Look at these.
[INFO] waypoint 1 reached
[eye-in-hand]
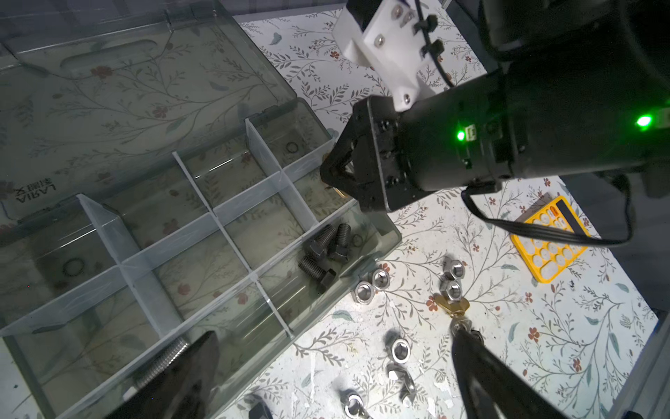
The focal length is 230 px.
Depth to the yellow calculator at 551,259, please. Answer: 36cm.
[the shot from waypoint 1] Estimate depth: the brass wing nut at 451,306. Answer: 29cm.
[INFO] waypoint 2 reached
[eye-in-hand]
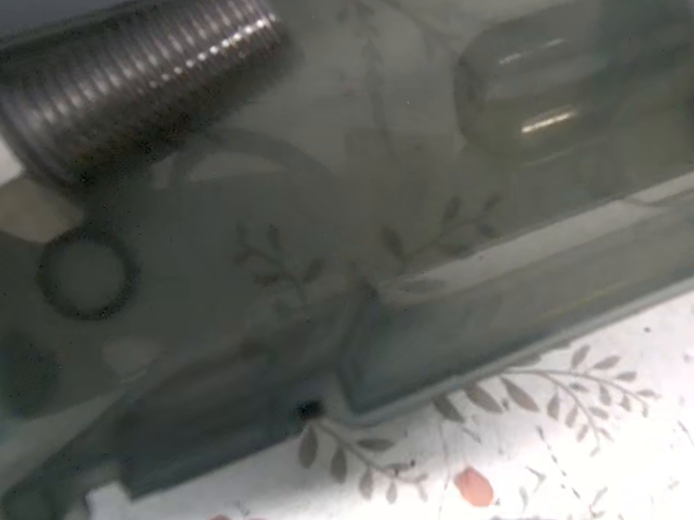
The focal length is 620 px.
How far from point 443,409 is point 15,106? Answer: 8cm.
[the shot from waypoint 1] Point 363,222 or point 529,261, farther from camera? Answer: Point 529,261.
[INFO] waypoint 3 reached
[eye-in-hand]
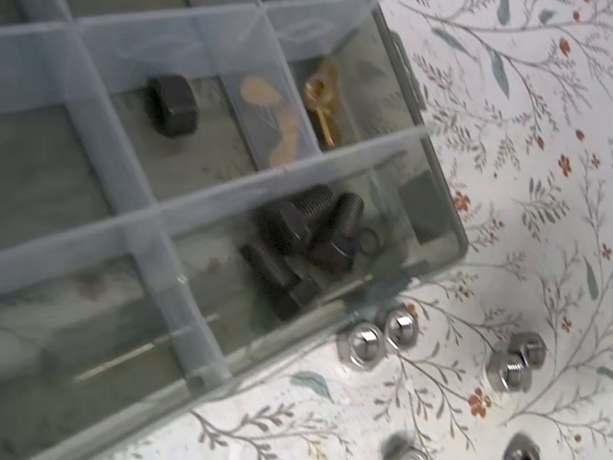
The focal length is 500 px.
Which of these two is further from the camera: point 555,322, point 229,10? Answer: Point 555,322.
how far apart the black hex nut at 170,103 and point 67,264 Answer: 8cm.
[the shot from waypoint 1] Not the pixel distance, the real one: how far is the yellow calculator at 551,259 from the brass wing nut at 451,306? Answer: 20cm.
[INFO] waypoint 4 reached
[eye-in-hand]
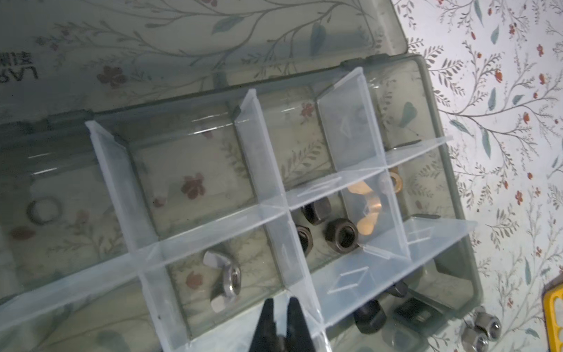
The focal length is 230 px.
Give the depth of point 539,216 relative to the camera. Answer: 32cm.
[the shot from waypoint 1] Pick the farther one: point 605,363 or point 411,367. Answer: Point 605,363.
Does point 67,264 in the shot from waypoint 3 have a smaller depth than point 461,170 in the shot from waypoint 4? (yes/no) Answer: Yes.
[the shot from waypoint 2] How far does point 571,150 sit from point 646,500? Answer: 7cm.
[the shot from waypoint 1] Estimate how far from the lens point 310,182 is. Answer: 30cm.
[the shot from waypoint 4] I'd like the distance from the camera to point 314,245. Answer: 19cm.
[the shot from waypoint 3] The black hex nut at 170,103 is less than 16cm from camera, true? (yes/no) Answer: No.
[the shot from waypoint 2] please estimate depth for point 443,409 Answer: 13cm.
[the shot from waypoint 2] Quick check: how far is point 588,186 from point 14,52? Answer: 10cm.
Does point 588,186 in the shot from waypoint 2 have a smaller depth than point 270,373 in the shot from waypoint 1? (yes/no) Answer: Yes.
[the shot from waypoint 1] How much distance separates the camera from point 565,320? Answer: 35cm.
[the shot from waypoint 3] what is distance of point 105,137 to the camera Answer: 20cm.
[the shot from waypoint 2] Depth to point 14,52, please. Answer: 11cm.
